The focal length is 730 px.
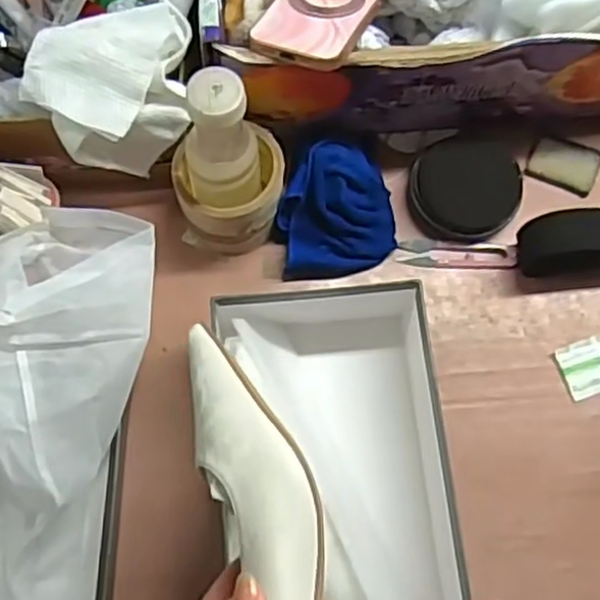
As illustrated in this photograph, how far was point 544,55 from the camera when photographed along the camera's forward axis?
55.8 cm

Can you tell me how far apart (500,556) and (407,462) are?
0.310 feet

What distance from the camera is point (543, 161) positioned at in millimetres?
672

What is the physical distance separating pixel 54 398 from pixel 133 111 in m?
0.218

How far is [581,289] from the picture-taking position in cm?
63.9

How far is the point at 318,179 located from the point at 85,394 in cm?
25.2

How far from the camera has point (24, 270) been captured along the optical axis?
1.786 ft

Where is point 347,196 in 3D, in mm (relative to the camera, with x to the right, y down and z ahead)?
(39, -86, 607)

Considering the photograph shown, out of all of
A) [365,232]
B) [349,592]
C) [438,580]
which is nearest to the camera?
[349,592]

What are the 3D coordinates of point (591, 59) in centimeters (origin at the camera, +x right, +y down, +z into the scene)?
(22.5, -18.7, 57.9)

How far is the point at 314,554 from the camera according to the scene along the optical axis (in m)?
0.344

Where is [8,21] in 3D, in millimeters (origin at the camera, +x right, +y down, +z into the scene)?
(-245, -234, 595)

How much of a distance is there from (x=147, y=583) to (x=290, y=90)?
41.5cm

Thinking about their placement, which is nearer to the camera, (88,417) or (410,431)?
(88,417)

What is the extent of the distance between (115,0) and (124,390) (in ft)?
1.207

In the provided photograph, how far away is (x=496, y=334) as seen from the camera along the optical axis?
0.624m

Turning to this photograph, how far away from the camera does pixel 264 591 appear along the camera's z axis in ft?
1.076

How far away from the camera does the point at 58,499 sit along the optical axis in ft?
1.636

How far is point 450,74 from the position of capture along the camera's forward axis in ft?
1.884

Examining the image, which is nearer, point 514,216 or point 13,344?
point 13,344

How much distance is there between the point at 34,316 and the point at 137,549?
0.697 ft

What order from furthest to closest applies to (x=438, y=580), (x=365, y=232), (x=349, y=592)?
1. (x=365, y=232)
2. (x=438, y=580)
3. (x=349, y=592)
